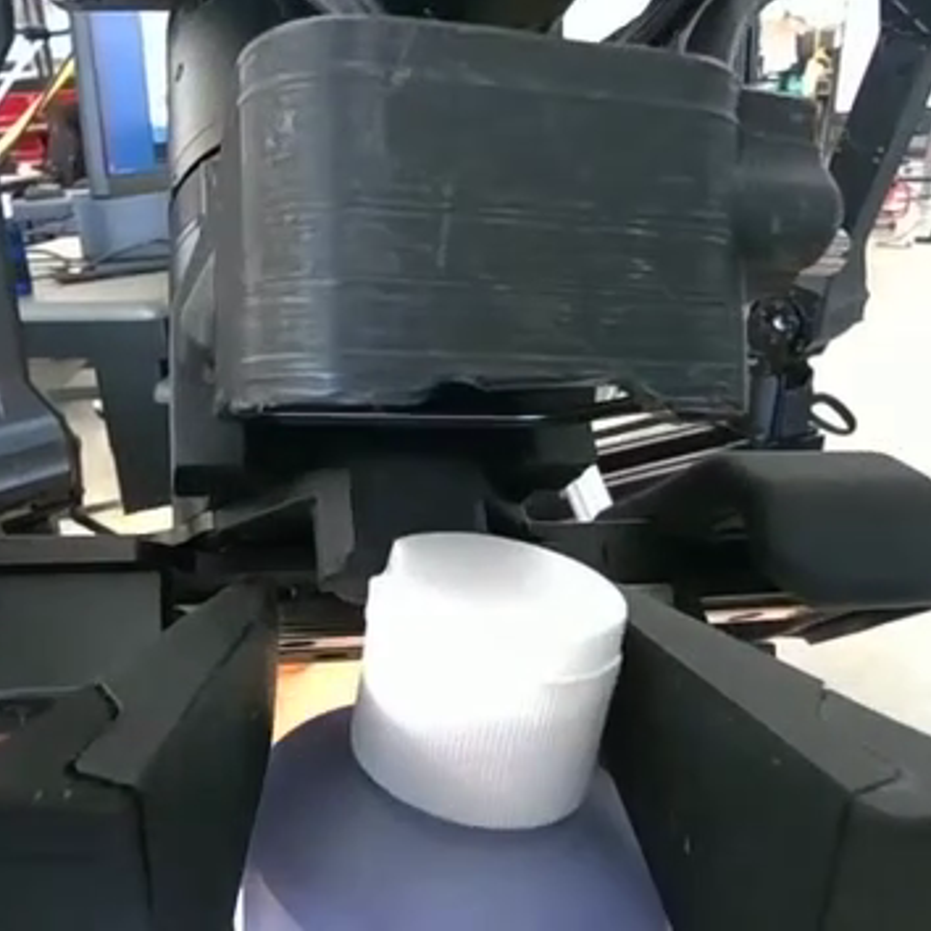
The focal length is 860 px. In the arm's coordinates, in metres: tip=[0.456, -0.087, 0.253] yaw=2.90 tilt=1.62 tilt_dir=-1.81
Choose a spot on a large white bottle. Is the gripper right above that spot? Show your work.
Large white bottle: pixel (443, 821)
Spot straight below the gripper: (433, 614)
Gap right in the image ~ -0.002 m
Gap up in the image ~ -0.028 m
Image right, in the arm's axes = (cos(yaw), sin(yaw)) = (cos(2.90), sin(2.90)) = (-0.971, 0.239)
Image up, in the arm's axes = (-sin(yaw), cos(yaw)) = (-0.239, -0.971)
Move = gap right * image right + gap up * image up = -0.002 * (-0.971, 0.239) + (-0.028) * (-0.239, -0.971) = (0.009, 0.027) m
Goal = tip + move = (0.456, -0.087) + (0.009, 0.027) = (0.465, -0.060) m
Distance to move = sqrt(0.009**2 + 0.027**2) = 0.028 m
Lined up (within 0.02 m)? 0.028 >= 0.02, so no
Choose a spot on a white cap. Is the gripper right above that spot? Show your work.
White cap: pixel (495, 619)
Spot straight below the gripper: (433, 614)
Gap right in the image ~ 0.004 m
Gap up in the image ~ -0.026 m
Image right, in the arm's axes = (cos(yaw), sin(yaw)) = (cos(2.90), sin(2.90)) = (-0.971, 0.239)
Image up, in the arm's axes = (-sin(yaw), cos(yaw)) = (-0.239, -0.971)
Move = gap right * image right + gap up * image up = 0.004 * (-0.971, 0.239) + (-0.026) * (-0.239, -0.971) = (0.002, 0.026) m
Goal = tip + move = (0.456, -0.087) + (0.002, 0.026) = (0.458, -0.061) m
Distance to move = sqrt(0.002**2 + 0.026**2) = 0.026 m
Lined up (within 0.02 m)? 0.026 >= 0.02, so no
